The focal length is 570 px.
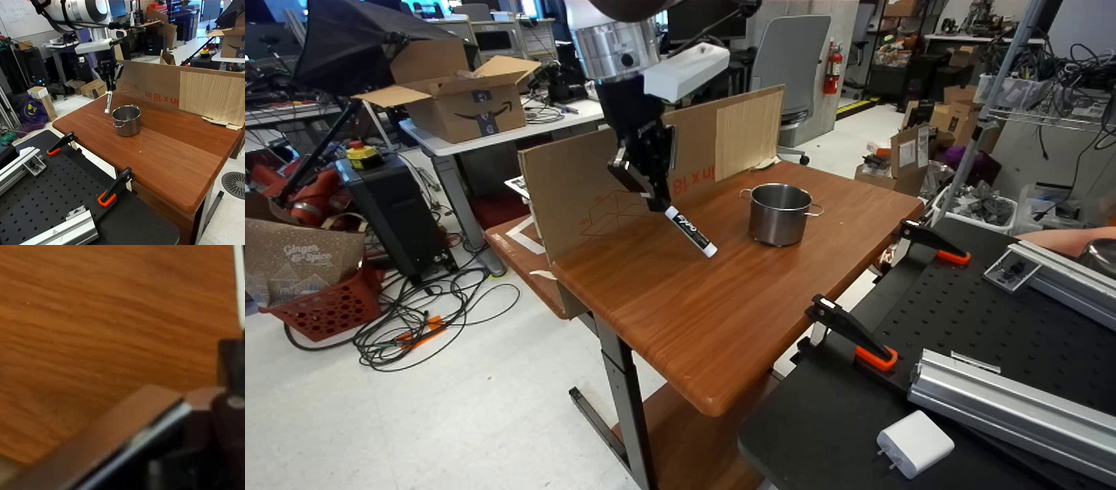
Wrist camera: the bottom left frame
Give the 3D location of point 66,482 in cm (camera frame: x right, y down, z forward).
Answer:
(-0.9, 2.0, 10.3)

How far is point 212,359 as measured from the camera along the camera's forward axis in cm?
26.3

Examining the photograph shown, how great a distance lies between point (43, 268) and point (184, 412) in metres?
0.160

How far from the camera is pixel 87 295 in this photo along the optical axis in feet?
0.871

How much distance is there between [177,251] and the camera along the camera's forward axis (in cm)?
25.1

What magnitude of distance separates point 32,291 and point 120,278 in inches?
1.66

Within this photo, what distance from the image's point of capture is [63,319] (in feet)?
0.891

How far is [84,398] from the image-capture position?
282 mm

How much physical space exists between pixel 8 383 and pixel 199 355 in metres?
0.094

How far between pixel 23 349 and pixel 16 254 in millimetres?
45

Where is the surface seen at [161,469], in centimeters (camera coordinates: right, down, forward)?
(0.8, 2.0, 11.5)

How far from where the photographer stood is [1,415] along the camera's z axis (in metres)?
0.293

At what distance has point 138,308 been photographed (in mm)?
263

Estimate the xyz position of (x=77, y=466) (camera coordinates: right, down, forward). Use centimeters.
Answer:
(-0.8, 1.8, 10.7)

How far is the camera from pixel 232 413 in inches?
4.84

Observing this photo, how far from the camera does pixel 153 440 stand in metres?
0.114

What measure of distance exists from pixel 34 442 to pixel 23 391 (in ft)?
0.087

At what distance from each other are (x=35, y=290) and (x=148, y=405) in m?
0.158
